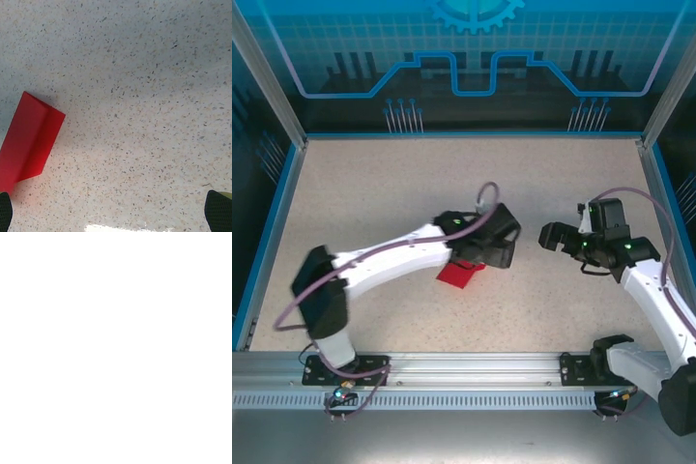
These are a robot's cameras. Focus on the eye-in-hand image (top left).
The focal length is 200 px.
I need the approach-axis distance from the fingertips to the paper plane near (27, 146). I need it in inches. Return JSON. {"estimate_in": 6.4}
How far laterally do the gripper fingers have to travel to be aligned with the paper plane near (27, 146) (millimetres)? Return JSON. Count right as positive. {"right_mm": -106}
